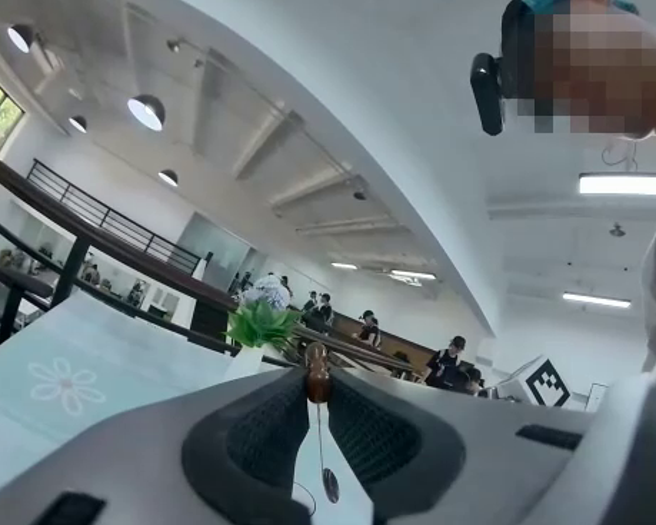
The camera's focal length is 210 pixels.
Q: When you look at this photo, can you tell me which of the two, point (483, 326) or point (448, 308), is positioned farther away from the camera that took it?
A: Point (448, 308).
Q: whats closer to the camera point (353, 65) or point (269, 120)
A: Point (353, 65).
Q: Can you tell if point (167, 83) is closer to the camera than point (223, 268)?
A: Yes.
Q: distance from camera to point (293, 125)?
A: 3.14 meters.
